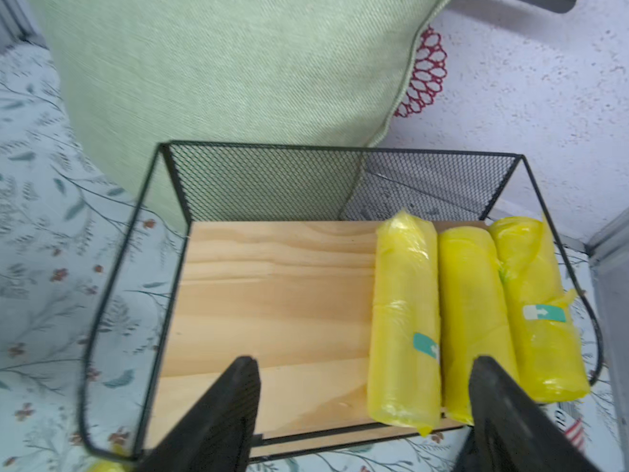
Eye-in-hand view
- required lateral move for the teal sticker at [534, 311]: right
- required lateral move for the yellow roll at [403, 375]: right
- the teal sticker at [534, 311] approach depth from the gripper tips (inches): 4.5
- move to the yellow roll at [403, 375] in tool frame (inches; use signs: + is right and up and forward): 0.9, -3.6, 2.6
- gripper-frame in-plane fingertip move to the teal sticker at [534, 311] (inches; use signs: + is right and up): 4.9, -3.6
